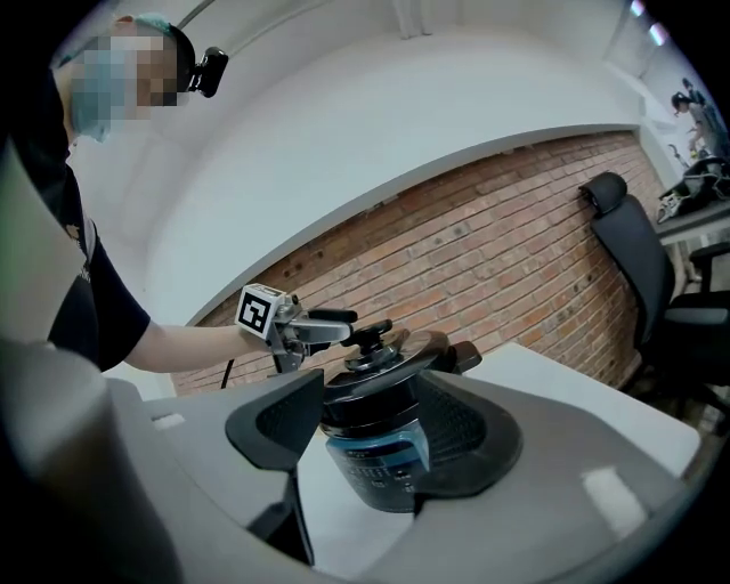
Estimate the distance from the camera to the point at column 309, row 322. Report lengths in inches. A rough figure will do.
10 in
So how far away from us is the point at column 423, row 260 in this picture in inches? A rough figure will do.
24 in
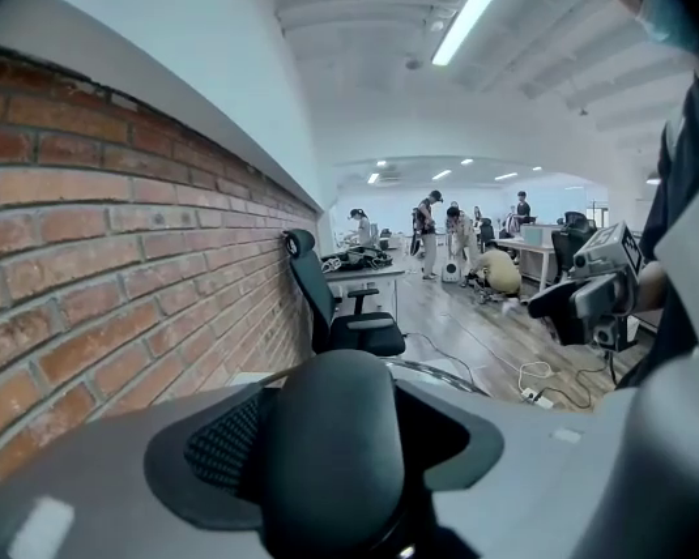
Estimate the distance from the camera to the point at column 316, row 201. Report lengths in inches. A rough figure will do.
75 in
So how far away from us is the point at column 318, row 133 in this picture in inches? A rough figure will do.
96 in
